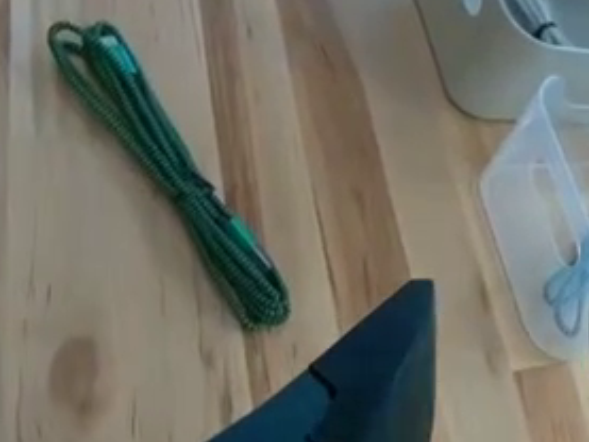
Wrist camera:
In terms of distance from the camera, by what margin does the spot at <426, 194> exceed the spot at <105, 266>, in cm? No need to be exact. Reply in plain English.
Approximately 6 centimeters.
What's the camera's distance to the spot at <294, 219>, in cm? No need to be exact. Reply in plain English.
The spot at <294, 219> sits about 35 centimeters away.
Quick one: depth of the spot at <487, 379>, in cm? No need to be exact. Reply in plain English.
Roughly 34 centimeters from the viewpoint.
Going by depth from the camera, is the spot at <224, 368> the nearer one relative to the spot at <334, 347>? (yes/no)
No
